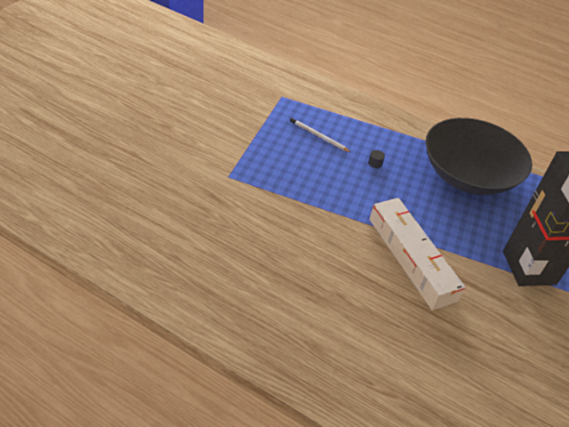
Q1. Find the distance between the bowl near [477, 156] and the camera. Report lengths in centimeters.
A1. I'd estimate 115.6 cm.

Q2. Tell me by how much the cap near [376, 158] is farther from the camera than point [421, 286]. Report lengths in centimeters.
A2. It's 18.1 cm deeper.

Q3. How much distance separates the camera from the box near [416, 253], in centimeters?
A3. It's roughly 93.4 cm from the lens.

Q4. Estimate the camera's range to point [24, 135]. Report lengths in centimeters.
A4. That's 108.9 cm.

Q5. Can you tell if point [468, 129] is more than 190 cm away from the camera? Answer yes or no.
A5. no

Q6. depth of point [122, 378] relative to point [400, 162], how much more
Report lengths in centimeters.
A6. Roughly 63.8 cm farther from the camera.

